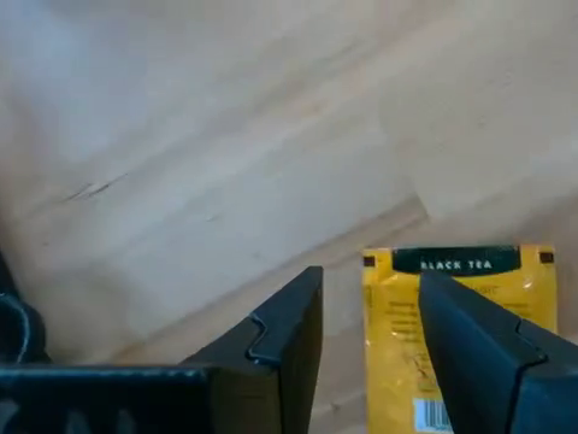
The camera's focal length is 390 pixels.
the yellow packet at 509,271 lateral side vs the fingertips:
right
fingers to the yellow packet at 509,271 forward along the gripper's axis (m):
0.019
